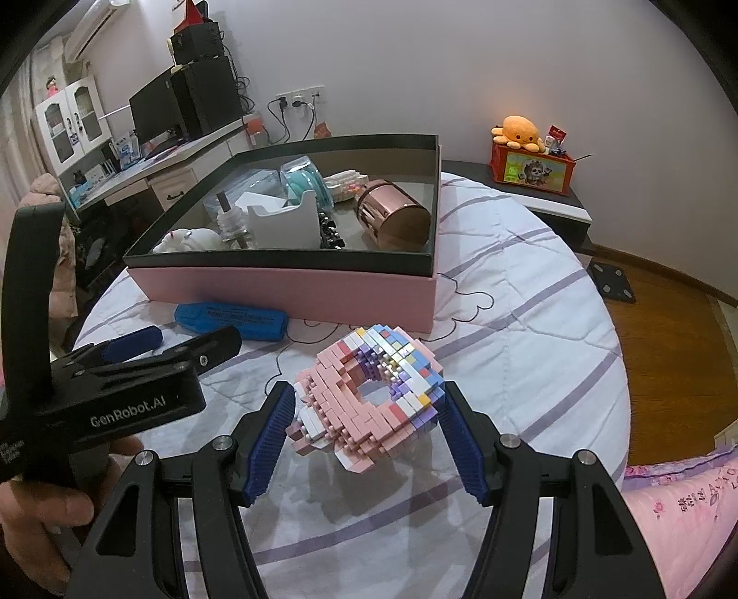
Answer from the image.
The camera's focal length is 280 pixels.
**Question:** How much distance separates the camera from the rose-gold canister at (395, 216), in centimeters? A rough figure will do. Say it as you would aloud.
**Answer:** nineteen centimetres

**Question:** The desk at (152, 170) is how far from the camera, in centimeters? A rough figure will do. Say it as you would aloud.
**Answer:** eighty-three centimetres

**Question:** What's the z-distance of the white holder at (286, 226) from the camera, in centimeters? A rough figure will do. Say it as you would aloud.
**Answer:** twenty centimetres

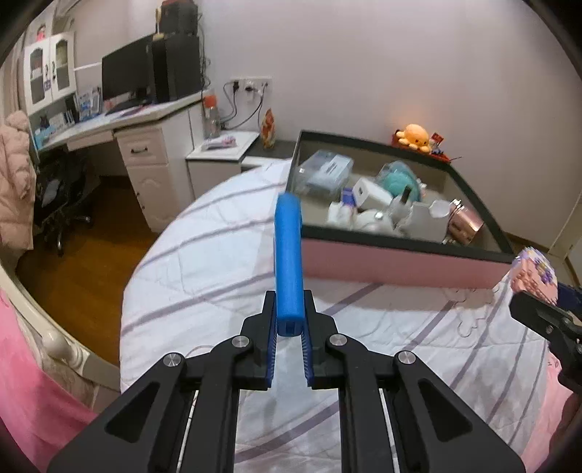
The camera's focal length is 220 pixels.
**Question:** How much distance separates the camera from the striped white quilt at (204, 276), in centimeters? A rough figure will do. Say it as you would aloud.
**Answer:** nineteen centimetres

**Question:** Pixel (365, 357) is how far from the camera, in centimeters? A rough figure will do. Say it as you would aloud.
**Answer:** seven centimetres

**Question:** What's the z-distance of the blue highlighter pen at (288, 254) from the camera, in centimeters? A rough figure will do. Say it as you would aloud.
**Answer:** eleven centimetres

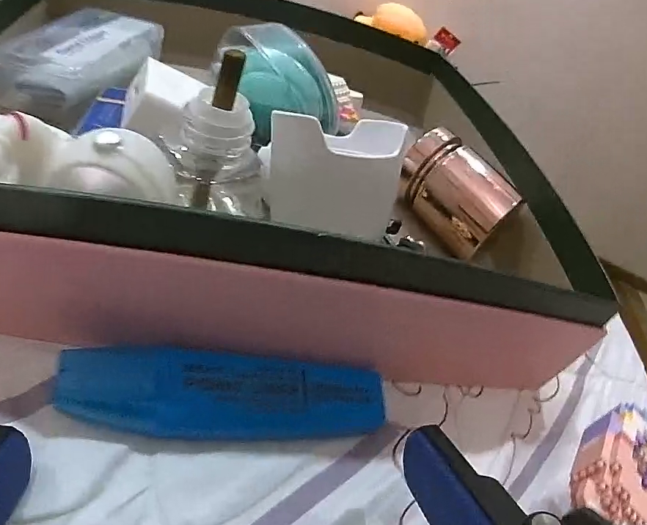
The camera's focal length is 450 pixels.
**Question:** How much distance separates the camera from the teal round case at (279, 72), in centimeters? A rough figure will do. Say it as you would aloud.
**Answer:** twenty centimetres

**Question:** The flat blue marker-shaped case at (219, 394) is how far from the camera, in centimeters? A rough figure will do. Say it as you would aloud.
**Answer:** twelve centimetres

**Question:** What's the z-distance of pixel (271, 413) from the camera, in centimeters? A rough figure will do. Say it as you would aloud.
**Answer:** twelve centimetres

